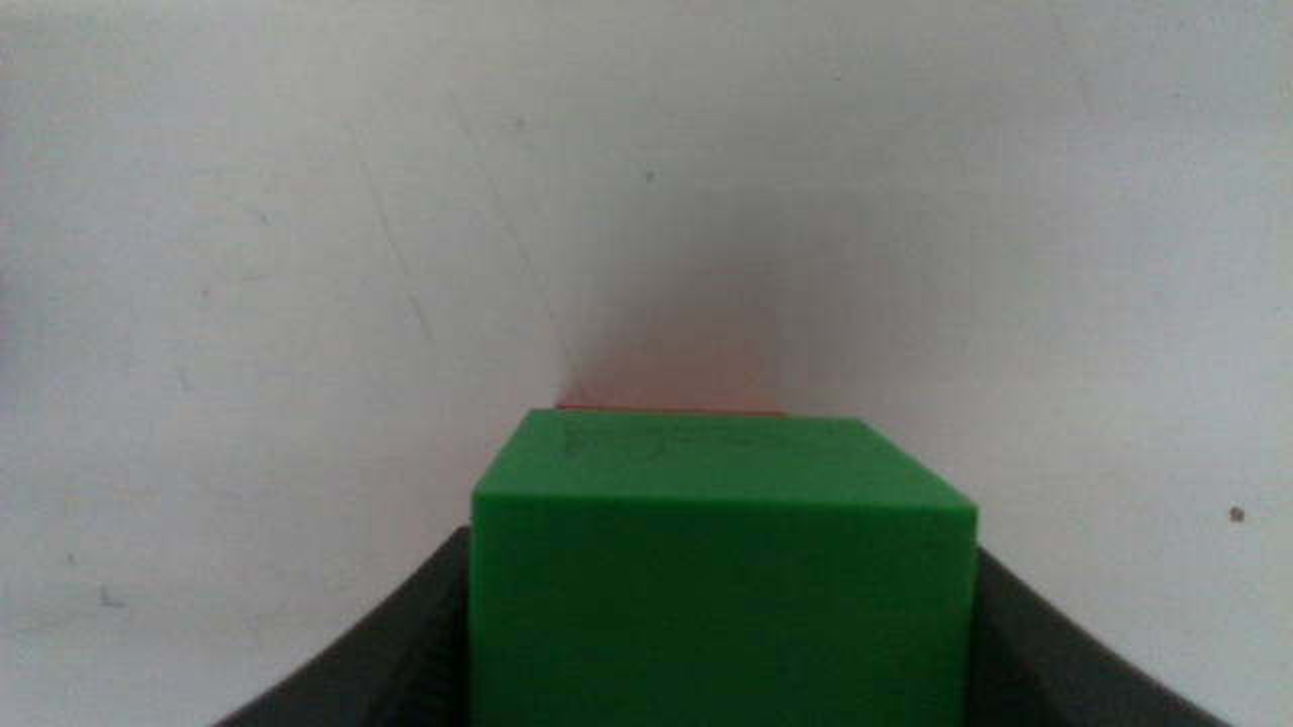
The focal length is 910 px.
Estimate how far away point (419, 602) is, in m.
0.09
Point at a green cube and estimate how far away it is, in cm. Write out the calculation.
Pixel: (724, 556)
Edge pixels: (471, 568), (972, 568)
Size in pixels = 972 − 471 = 501 px
Real size ≈ 5.4 cm
Distance from the camera = focal length × real size ÷ size in pixels = 910 × 5.4 ÷ 501 = 9.8 cm
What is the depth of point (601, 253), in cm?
19.4
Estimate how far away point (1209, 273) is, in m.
0.20
